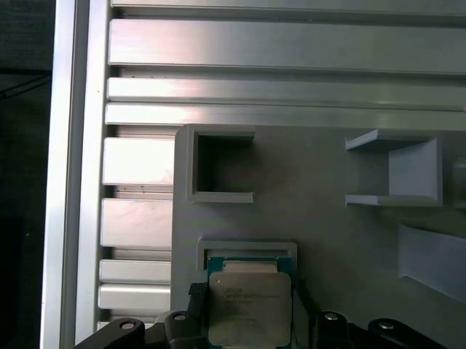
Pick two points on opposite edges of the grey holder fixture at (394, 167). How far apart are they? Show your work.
Real size ≈ 4.6 cm
Opposite edges: (360, 167), (441, 167)
Apparent size = 441 - 360 = 81 px
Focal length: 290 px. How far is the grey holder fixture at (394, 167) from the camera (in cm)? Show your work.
Distance from the camera = focal length · real size / apparent size = 290 · 4.6 / 81 = 16.5 cm
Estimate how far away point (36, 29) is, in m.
1.090
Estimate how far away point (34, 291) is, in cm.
102.5
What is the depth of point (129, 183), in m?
0.188
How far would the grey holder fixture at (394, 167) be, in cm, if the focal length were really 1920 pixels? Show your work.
Distance from the camera = focal length · real size / apparent size = 1920 · 4.6 / 81 = 109.0 cm
